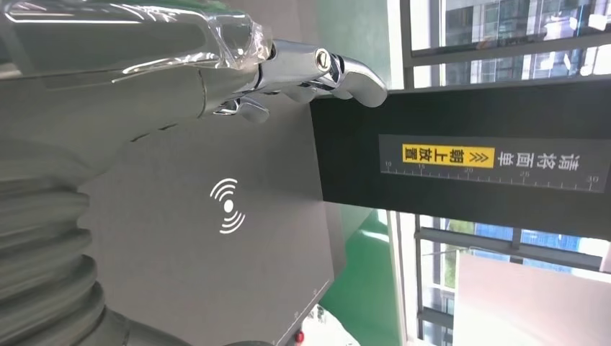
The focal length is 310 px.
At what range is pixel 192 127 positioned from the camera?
0.234m
